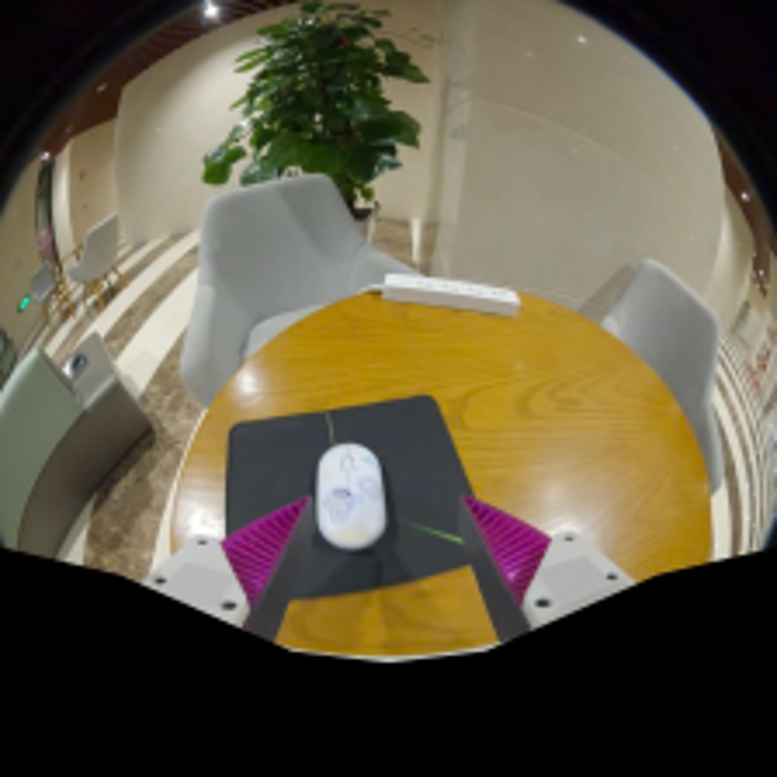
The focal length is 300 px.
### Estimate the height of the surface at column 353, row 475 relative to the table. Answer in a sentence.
Its height is 2.8 cm.

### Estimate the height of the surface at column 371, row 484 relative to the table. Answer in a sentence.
Its height is 2.7 cm.

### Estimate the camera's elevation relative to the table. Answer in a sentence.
It's 27.5 cm up.

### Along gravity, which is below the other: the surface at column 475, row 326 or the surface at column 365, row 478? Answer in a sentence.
It's the surface at column 475, row 326.

